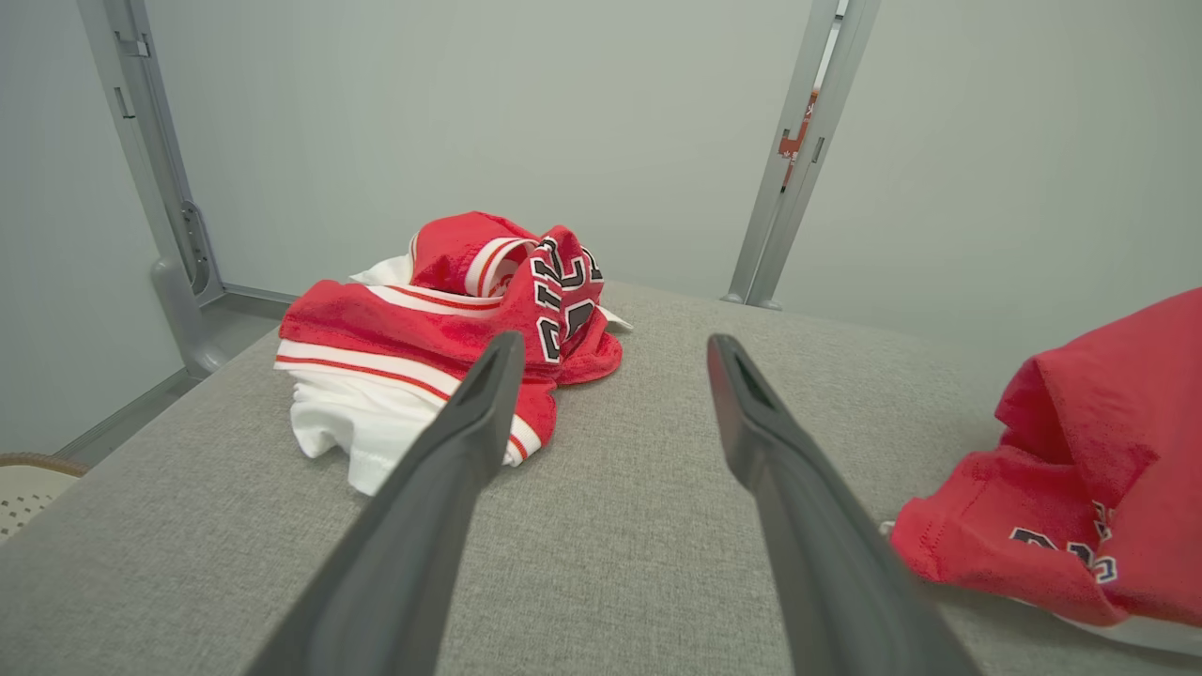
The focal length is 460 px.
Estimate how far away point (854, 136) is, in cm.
62.8
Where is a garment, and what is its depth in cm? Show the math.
Pixel: (386, 336)
Endpoints: (295, 390), (596, 311)
Size in the image = √((596 - 295)² + (390 - 311)²) = 311 px
Real size ≈ 18.4 cm
Depth = focal length × real size / size in the image = 460 × 18.4 / 311 = 27.2 cm
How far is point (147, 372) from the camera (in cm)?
61.6
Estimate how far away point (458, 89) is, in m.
0.66
